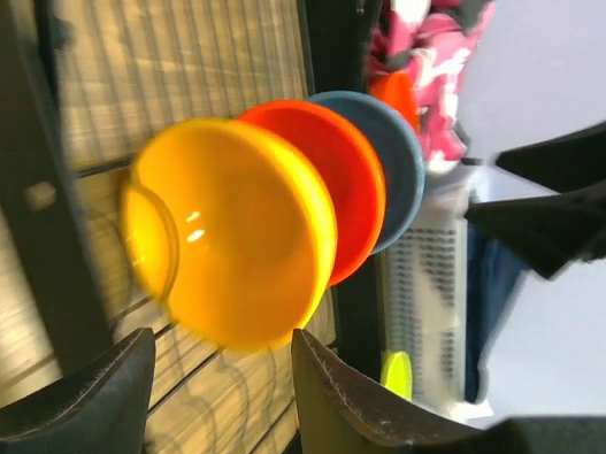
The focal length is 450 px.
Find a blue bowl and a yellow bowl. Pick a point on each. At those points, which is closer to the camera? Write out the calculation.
Blue bowl: at (394, 143), depth ≈ 28.6 cm
Yellow bowl: at (229, 215), depth ≈ 22.5 cm
Compare the depths: 22.5 < 28.6
Closer: yellow bowl
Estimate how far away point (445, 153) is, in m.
0.649
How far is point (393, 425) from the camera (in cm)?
7.1
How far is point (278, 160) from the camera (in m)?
0.182
